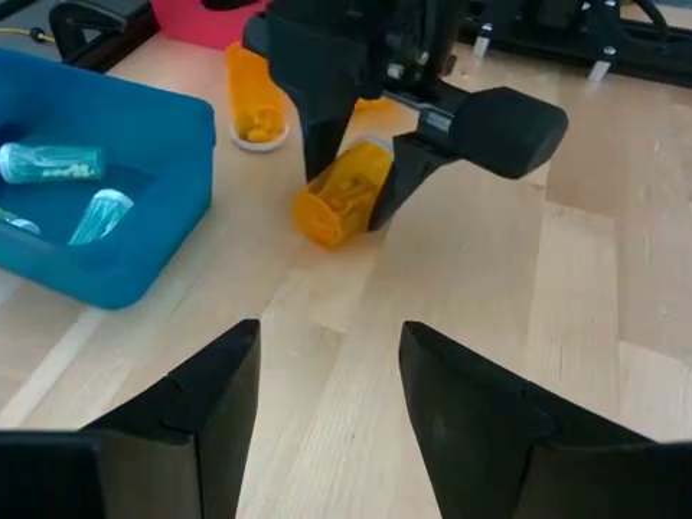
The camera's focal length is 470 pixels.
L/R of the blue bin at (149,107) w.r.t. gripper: Left
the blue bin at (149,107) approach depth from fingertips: 0.22 m
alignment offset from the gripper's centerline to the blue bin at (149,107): 0.10 m left / 0.05 m up
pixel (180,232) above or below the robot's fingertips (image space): Above
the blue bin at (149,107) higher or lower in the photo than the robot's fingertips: Higher
